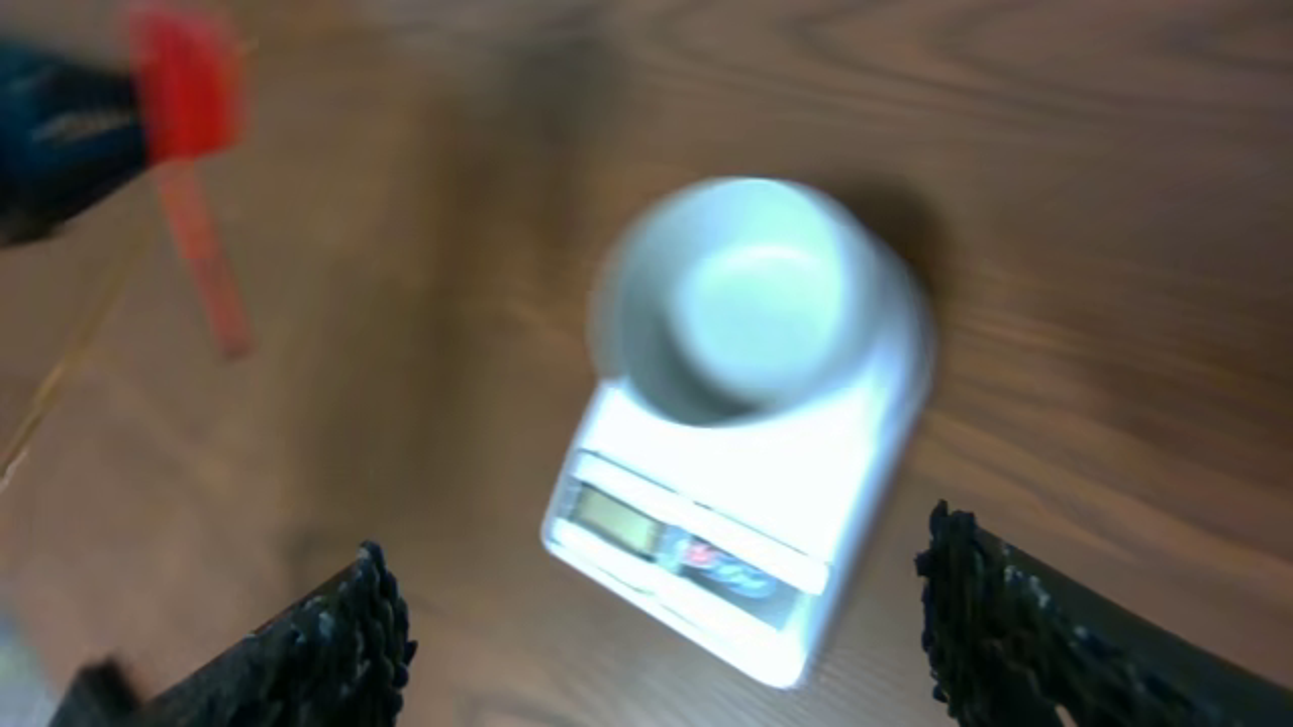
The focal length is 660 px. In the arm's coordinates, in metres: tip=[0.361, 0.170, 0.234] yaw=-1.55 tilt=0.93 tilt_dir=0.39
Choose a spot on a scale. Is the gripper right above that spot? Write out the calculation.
Scale: at (712, 515)
Where the gripper would land: (875, 636)
Offset right in the image ≈ -0.067 m
Offset up in the image ≈ 0.055 m
Image right, in the arm's axes = (cos(yaw), sin(yaw)) = (cos(-1.55), sin(-1.55)) = (0.021, -1.000)
Image up, in the arm's axes = (-sin(yaw), cos(yaw)) = (1.000, 0.021)
Move = offset right · image right + offset up · image up = -0.067 · (0.021, -1.000) + 0.055 · (1.000, 0.021) = (0.054, 0.068) m
Goal = tip + move = (0.361, 0.170) + (0.054, 0.068) = (0.415, 0.238) m
Distance to move = √(0.054² + 0.068²) = 0.087 m
Lined up (within 0.02 m)? 0.087 ≥ 0.02, so no
